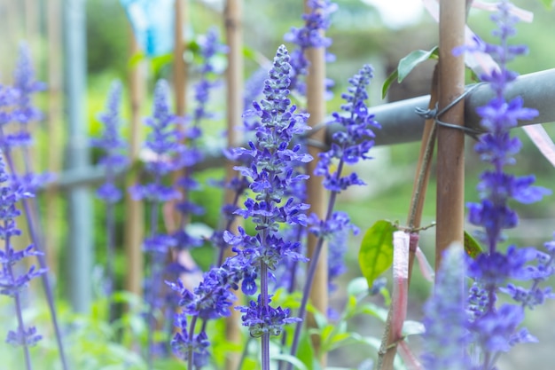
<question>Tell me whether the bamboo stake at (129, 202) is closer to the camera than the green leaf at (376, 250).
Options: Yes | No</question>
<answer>No</answer>
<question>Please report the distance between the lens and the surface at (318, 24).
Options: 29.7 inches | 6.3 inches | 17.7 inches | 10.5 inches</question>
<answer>29.7 inches</answer>
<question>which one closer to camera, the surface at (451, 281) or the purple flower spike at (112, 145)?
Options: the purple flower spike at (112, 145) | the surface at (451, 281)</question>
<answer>the surface at (451, 281)</answer>
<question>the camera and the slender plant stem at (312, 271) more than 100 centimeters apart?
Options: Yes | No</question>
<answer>No</answer>
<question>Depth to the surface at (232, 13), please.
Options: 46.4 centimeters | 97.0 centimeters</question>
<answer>97.0 centimeters</answer>
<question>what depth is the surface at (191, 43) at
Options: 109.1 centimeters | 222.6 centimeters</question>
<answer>109.1 centimeters</answer>
